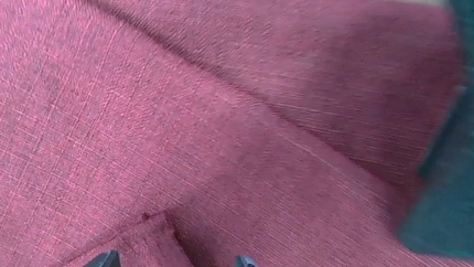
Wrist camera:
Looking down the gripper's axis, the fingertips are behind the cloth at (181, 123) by 0.058 m.
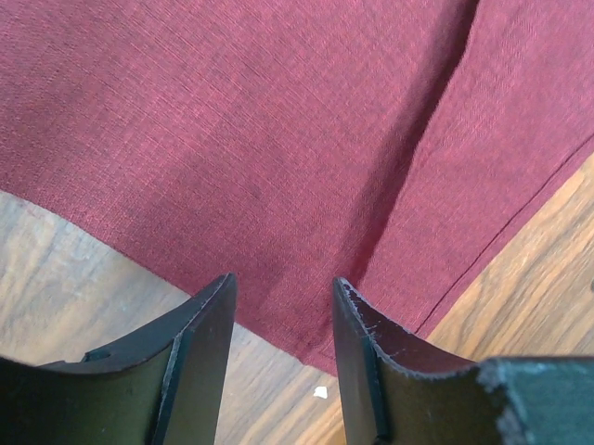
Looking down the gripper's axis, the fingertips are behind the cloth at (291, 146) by 0.063 m.
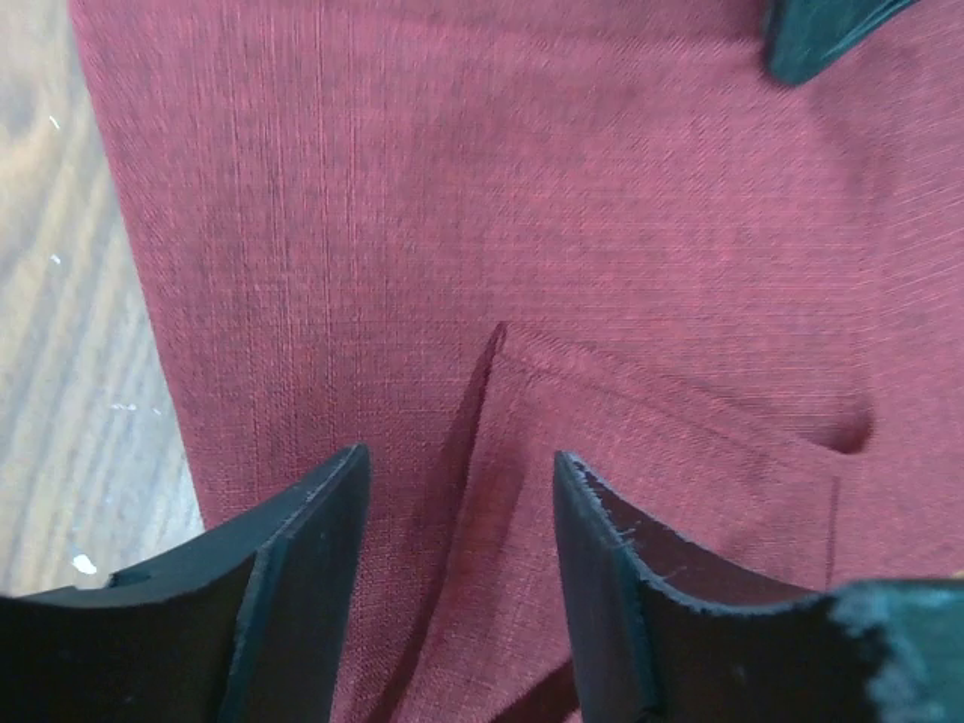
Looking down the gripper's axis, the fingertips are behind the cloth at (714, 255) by 0.059 m.
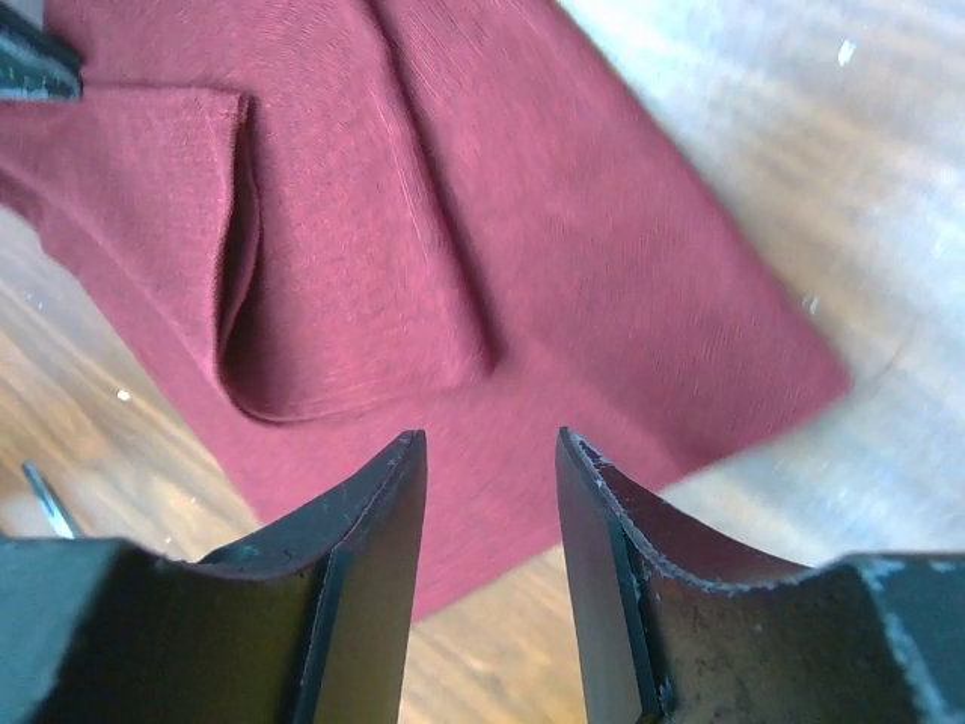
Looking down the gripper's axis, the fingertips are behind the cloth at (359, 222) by 0.094 m.
